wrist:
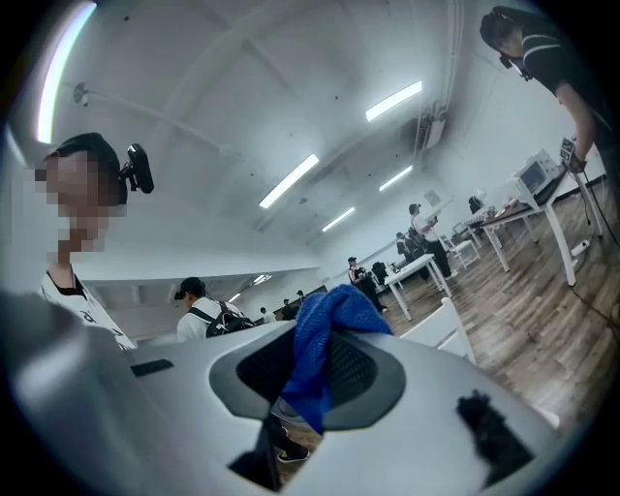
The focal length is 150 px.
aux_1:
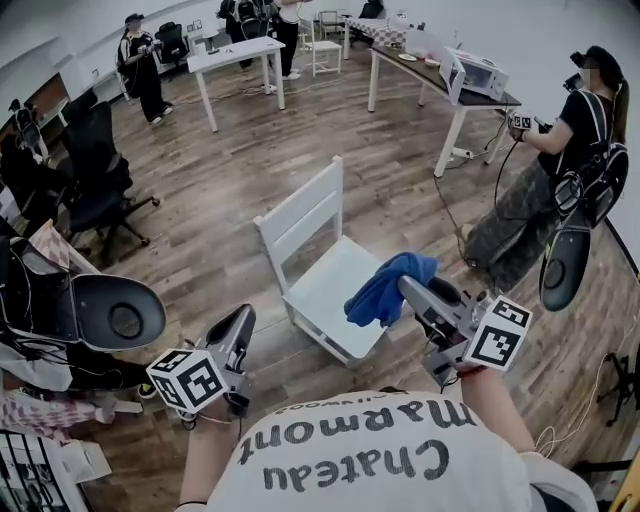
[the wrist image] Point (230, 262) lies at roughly 2.6 metres from the camera.
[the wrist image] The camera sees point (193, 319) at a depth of 0.7 metres.
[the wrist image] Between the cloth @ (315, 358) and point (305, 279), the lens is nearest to the cloth @ (315, 358).
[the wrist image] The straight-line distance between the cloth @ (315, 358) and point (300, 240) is 5.4 metres.
